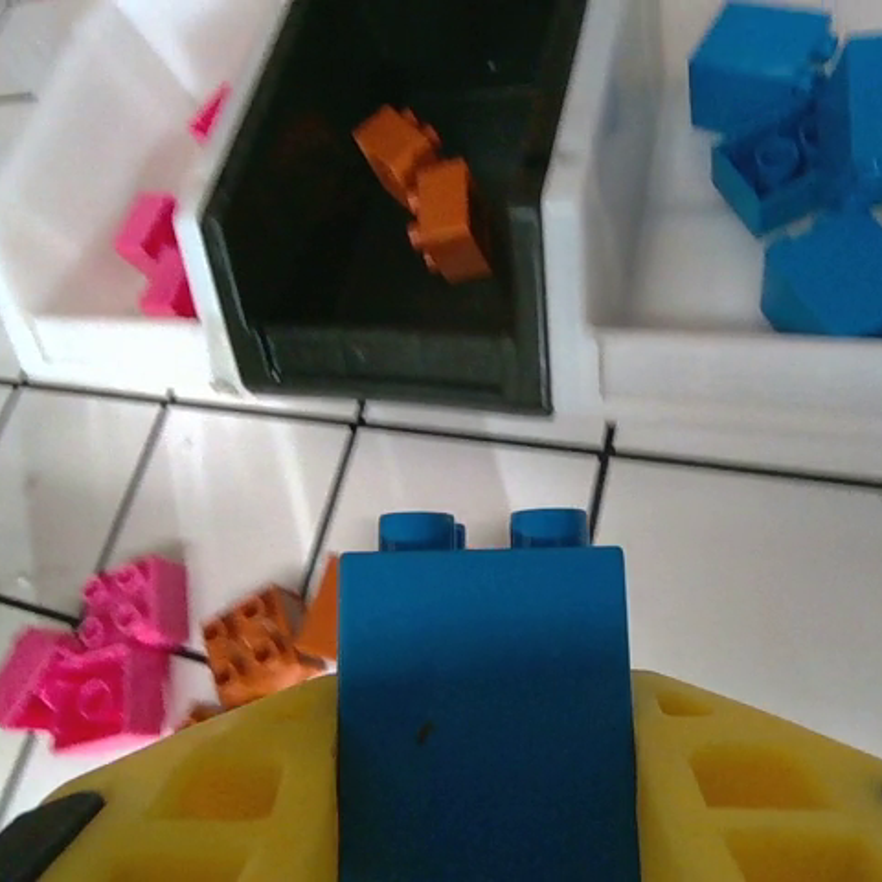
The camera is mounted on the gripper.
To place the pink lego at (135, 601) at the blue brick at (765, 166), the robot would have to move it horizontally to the right in the image.
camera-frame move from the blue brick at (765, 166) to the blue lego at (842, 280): 0.01 meters right, 0.05 meters down and 0.04 meters back
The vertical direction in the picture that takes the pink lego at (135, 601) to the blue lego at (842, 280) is up.
